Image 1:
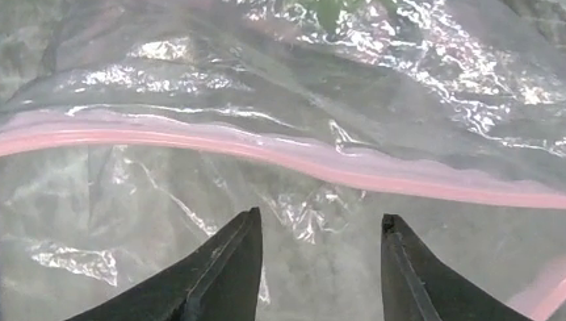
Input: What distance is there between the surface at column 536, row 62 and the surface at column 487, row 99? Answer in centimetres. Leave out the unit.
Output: 2.3
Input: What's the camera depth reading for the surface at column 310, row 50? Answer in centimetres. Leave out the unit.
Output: 20.3
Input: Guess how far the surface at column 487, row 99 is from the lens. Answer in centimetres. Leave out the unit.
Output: 18.7
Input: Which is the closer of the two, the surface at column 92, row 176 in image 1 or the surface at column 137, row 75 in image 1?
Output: surface at column 137, row 75 in image 1
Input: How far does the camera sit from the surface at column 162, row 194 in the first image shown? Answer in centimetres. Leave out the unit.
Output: 29.2
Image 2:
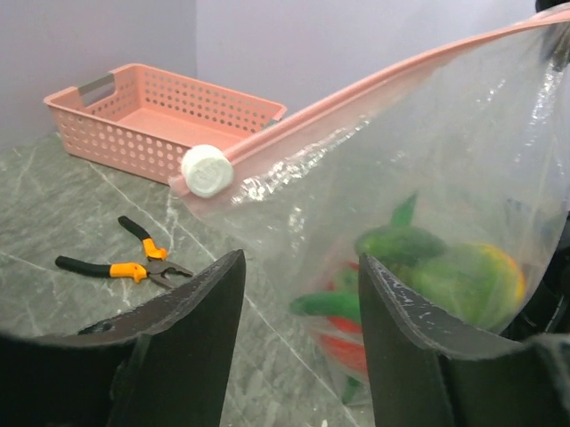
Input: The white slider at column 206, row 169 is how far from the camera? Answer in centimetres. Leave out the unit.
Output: 12.1
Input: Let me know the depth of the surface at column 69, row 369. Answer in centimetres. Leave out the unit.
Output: 4.8
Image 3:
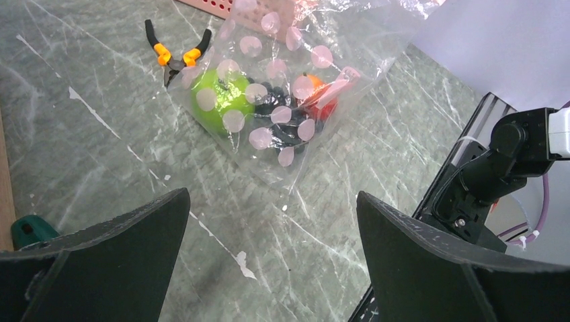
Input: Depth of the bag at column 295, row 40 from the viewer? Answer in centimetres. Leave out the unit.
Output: 32.6
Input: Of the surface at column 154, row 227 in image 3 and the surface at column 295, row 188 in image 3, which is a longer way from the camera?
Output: surface at column 295, row 188 in image 3
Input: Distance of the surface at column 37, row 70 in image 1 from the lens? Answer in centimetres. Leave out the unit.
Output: 33.1
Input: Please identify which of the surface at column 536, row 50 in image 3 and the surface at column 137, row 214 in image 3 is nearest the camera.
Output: surface at column 137, row 214 in image 3
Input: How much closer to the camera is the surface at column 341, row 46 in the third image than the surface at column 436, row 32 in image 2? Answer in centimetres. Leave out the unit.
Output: 27.6
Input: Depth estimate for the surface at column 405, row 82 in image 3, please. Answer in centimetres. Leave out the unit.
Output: 55.9
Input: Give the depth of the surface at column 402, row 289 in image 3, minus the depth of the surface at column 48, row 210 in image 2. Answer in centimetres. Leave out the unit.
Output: -41.4
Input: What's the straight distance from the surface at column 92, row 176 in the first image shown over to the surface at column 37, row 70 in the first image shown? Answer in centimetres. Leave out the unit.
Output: 7.5
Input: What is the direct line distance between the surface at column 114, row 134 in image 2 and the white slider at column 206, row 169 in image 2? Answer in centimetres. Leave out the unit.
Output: 48.1
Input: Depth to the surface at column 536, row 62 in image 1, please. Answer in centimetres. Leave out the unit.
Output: 19.0
